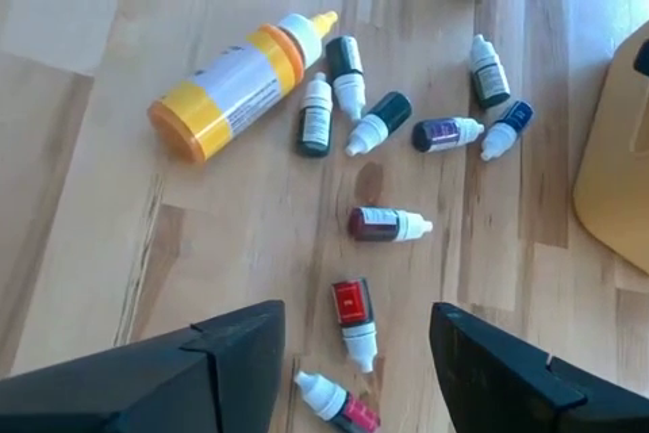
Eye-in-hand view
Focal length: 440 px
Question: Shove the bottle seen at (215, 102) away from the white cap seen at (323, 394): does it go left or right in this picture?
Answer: Left.

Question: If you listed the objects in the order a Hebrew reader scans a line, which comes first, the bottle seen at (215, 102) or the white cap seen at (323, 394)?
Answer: The white cap.

